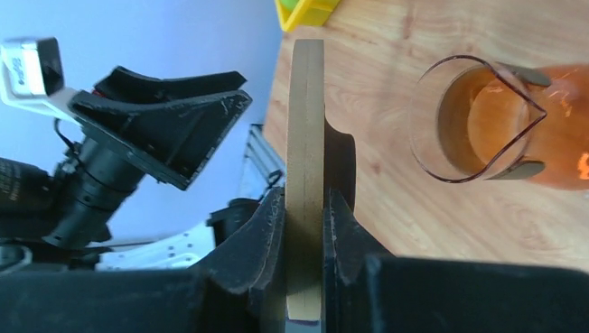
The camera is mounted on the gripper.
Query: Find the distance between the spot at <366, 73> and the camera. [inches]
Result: 19.1 in
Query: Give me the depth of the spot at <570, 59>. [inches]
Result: 10.7 in
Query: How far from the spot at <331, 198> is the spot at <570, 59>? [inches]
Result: 10.1 in
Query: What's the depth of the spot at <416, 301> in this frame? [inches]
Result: 1.3 in
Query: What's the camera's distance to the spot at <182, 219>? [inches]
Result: 34.6 in
